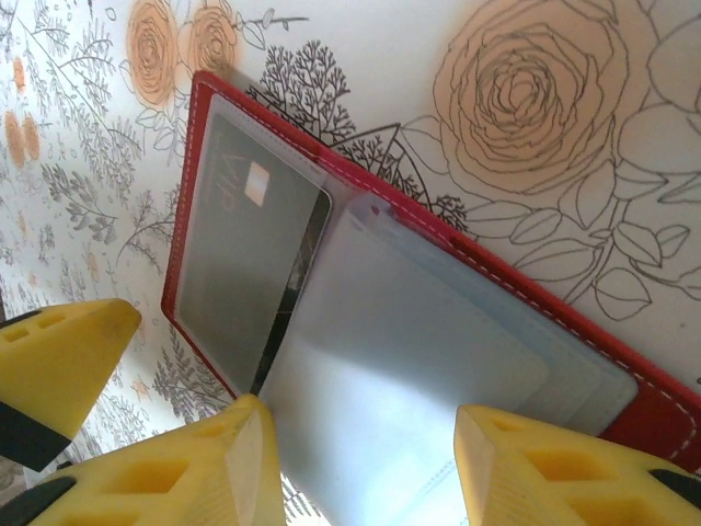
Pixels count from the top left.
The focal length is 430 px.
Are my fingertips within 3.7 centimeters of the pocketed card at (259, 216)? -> No.
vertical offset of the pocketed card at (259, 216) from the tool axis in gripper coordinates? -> Up by 3.1 centimeters.
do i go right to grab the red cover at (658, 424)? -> Yes.
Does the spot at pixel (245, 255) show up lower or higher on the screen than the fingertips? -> Higher.
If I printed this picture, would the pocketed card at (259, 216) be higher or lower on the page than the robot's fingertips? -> Higher.
